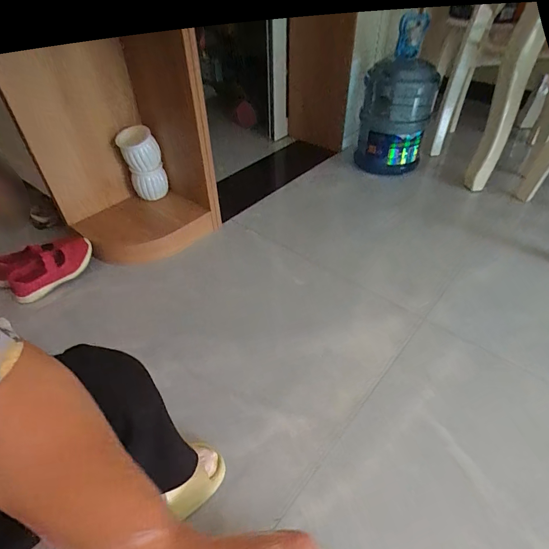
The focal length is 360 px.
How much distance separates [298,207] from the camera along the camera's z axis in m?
1.399

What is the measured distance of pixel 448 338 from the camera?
2.871ft

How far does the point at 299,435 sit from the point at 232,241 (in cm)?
63.2

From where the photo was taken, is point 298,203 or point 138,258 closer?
point 138,258

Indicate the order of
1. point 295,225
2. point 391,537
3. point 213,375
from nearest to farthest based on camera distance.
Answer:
point 391,537, point 213,375, point 295,225

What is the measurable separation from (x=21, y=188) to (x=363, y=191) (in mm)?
1252

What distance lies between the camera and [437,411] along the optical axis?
0.735 m

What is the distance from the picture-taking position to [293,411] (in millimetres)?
740

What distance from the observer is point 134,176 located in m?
1.201

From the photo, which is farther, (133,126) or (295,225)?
(295,225)

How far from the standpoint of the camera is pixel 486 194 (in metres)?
1.351

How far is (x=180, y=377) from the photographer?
2.673 ft

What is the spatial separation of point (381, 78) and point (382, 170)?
14.08 inches

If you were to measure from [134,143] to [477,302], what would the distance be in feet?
3.591

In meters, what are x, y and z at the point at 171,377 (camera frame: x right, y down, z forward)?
(-0.234, 0.234, 0.815)

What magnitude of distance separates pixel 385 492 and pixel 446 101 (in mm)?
1416

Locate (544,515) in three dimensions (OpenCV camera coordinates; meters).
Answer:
(0.479, 0.429, 0.641)

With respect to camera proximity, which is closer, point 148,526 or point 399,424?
point 148,526

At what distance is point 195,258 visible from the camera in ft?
3.592

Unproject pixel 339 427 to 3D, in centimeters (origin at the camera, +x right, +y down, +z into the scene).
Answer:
(12.9, 30.6, 72.2)

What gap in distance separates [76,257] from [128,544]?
1.152 metres

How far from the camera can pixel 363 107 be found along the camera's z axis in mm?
1412

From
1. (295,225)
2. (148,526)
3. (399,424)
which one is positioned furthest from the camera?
(295,225)
